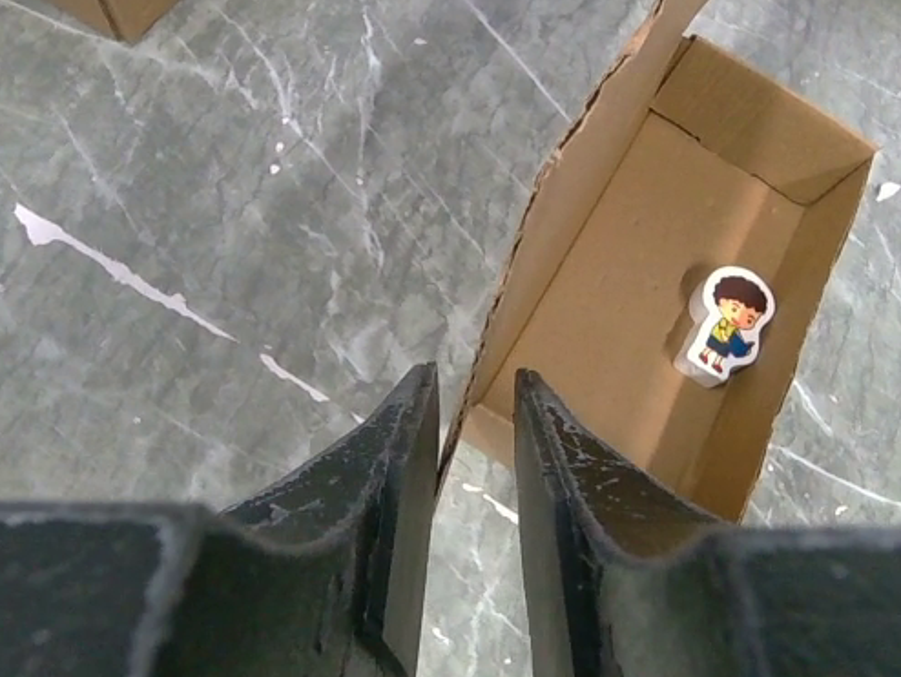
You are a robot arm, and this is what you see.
Should the small cartoon sticker go down or up in the frame in order to reach the paper box seen at [693, 168]?
a) down
b) up
Answer: b)
Can you tell me if the small cartoon sticker is too wide for a gripper that opens to 5 centimetres?
a) No
b) Yes
Answer: a)
Does the small cartoon sticker have to move left or right to be centred horizontally in the picture?
a) left
b) right
Answer: a)
